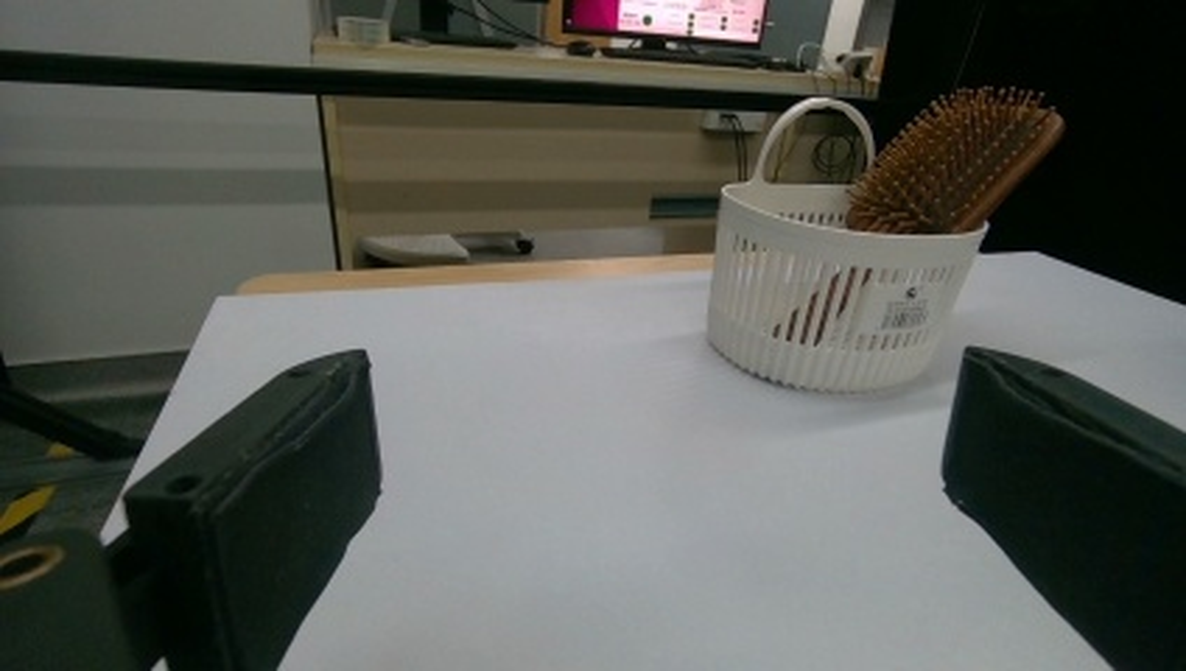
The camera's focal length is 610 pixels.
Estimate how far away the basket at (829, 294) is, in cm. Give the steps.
Real size ≈ 14.5 cm
Opposite edges: (721, 205), (952, 306)
Size in the image = √((952 - 721)² + (306 - 205)²) = 252 px
Distance from the camera = focal length · real size / size in the image = 610 · 14.5 / 252 = 35.1 cm
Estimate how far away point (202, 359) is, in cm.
34.3
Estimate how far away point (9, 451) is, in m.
1.169
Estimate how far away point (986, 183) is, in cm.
35.4
